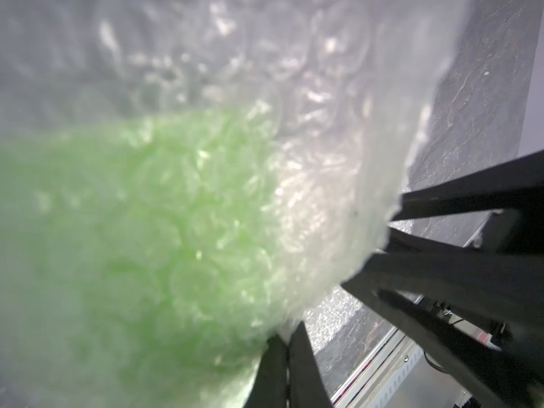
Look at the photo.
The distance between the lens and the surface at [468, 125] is 278 millimetres.
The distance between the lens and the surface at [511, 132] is 367 millimetres.
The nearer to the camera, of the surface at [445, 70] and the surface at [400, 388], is the surface at [445, 70].
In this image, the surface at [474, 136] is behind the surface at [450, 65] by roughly 70 millimetres.
